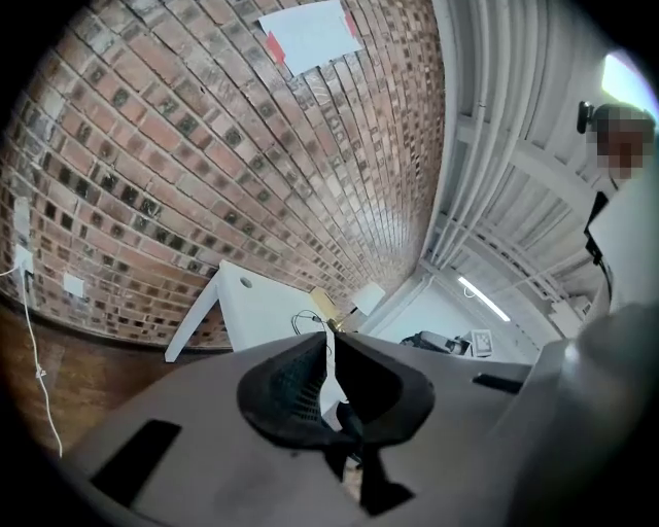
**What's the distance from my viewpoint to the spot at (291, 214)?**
Depth: 61.0 centimetres.

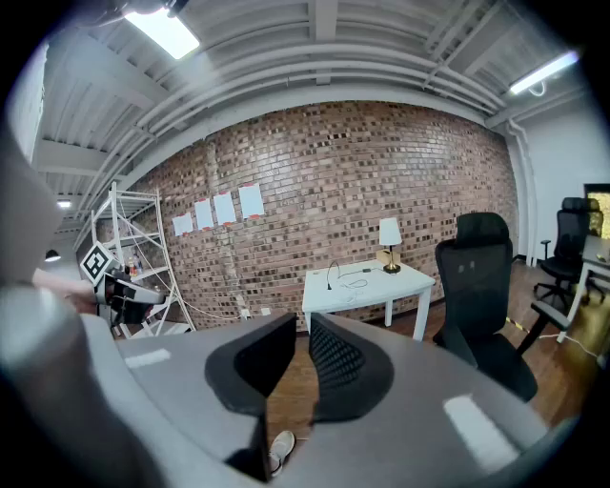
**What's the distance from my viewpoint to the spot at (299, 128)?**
Depth: 114.4 centimetres.

